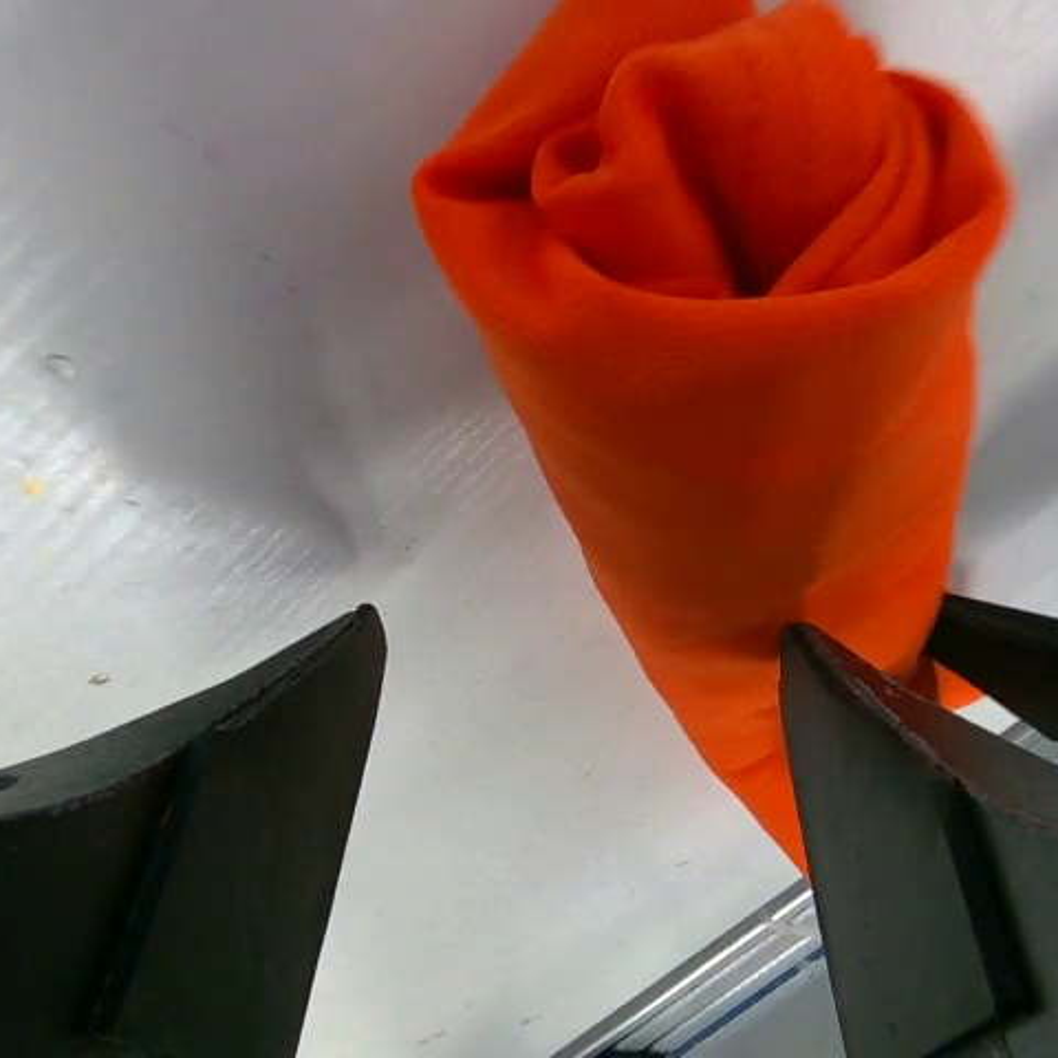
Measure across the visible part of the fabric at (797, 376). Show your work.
Physical size ≈ 6.0 cm
Edge pixels: (555, 495), (973, 291)
Size in the image = √((973 - 555)² + (495 - 291)²) = 465 px
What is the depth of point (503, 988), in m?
0.310
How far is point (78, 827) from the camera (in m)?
0.066
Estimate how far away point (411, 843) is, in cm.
22.8
